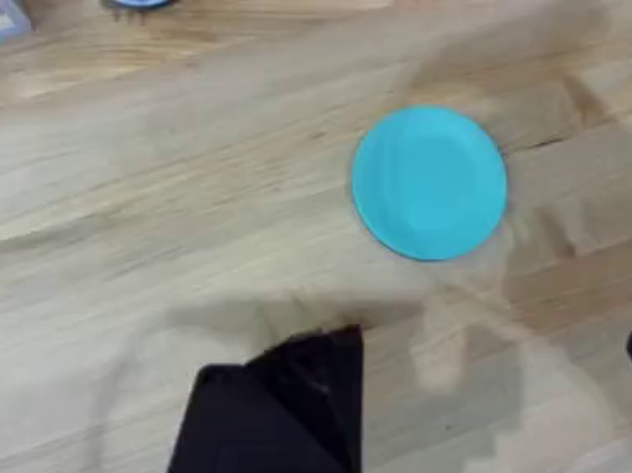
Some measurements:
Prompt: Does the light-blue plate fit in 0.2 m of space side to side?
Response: yes

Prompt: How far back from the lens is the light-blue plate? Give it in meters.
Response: 0.433 m

